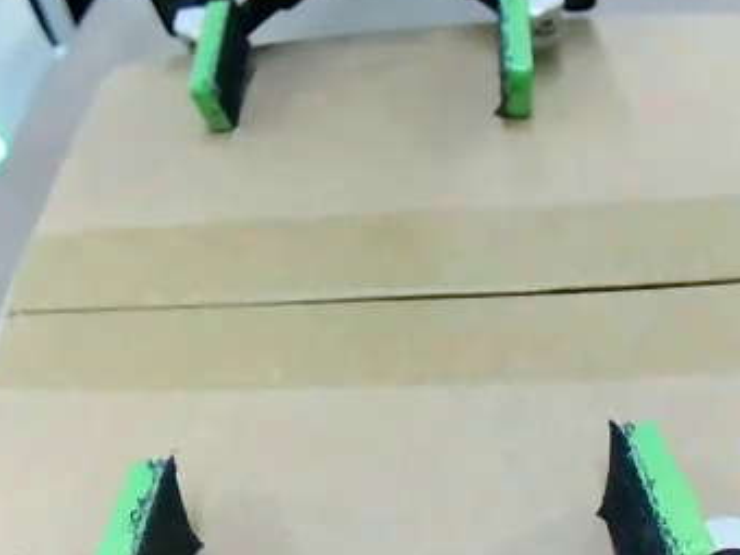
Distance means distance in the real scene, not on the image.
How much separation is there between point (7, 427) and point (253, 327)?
6.5 cm

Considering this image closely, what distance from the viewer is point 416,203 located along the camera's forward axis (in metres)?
0.213

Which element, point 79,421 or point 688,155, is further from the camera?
point 688,155

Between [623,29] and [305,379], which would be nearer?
[305,379]

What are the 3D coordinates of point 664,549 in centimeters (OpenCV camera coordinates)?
(4.2, 3.8, 10.3)

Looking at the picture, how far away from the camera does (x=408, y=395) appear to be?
0.173 metres

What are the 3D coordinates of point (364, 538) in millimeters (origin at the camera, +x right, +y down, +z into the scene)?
(-1, 48, 140)

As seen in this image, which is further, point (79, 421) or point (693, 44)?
point (693, 44)

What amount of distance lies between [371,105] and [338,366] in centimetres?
9.7

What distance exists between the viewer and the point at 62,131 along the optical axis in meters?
0.447

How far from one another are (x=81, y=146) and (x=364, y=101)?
0.311ft

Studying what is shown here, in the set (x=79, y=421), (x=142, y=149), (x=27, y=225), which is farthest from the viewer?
(x=27, y=225)

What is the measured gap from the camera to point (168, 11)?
25.2 cm

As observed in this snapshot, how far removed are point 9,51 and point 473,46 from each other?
19.61 inches

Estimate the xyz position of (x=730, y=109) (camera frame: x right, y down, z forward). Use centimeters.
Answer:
(11.0, -5.1, 22.2)

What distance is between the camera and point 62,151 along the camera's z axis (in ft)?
1.427

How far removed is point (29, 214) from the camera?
40.0 cm

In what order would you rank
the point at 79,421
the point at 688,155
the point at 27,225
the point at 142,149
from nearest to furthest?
the point at 79,421, the point at 688,155, the point at 142,149, the point at 27,225

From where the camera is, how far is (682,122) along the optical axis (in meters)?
0.221

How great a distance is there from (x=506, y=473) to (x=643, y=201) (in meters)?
0.088

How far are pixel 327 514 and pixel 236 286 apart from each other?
73mm

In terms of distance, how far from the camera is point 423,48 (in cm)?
26.0

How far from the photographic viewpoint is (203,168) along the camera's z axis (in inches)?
9.20
